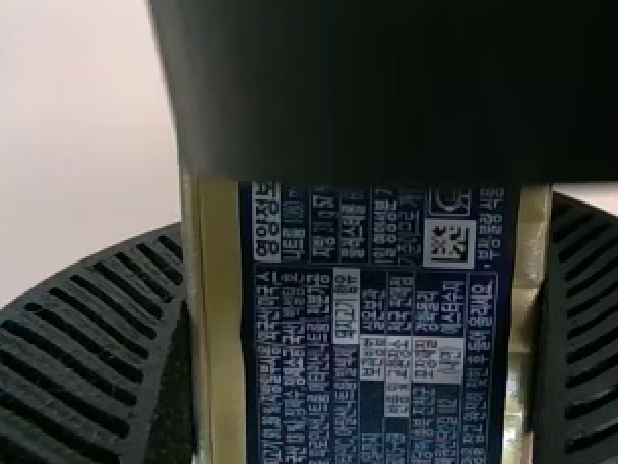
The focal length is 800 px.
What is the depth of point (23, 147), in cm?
31.7
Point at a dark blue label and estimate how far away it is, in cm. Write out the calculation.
Pixel: (379, 285)
Opposite edges: (247, 364), (505, 368)
Apparent size = sqrt((505 - 247)**2 + (368 - 364)**2) = 258 px
Physical size ~ 3.5 cm
Depth = focal length * physical size / apparent size = 800 * 3.5 / 258 = 10.9 cm
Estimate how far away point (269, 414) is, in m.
0.110
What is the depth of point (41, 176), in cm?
31.0
